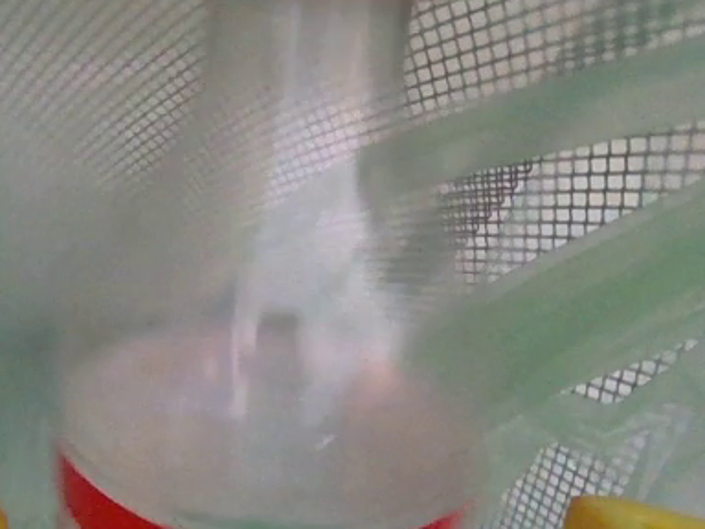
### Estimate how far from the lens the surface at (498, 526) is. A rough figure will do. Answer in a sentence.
The camera is separated from the surface at (498, 526) by 316 mm.

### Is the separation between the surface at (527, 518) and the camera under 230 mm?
Nope.

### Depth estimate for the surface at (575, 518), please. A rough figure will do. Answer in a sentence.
From where the picture was taken, the surface at (575, 518) is about 94 mm away.

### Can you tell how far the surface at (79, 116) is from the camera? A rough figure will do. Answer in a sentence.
Relative to the camera, the surface at (79, 116) sits at a depth of 342 mm.

